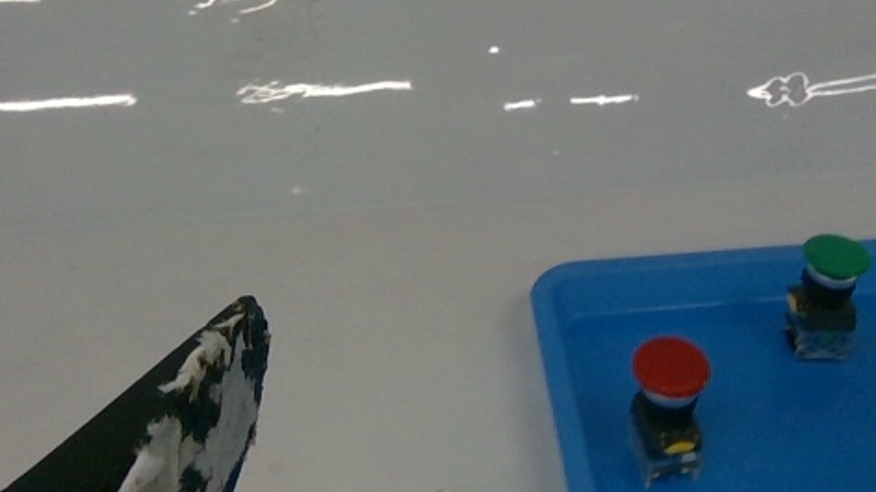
- For a loop over y counting down from height-1 in top-left-origin pixel coordinates, which is reached first, the red button at (670, 366) or the green button at (836, 255)?
(A) the red button
(B) the green button
- (A)
- If this photo were flipped left-to-right, would the red button at (670, 366) be to the right or left of the green button at (836, 255)?
(A) left
(B) right
- (B)
- From the camera's view, to catch the red button at (670, 366) before it topples sideways into the green button at (836, 255), put the support on its left or right side?
(A) left
(B) right
- (B)
- Turn the image a quarter turn counterclockwise. Which of the red button at (670, 366) or the green button at (836, 255) would then be further right?
(A) the red button
(B) the green button
- (A)
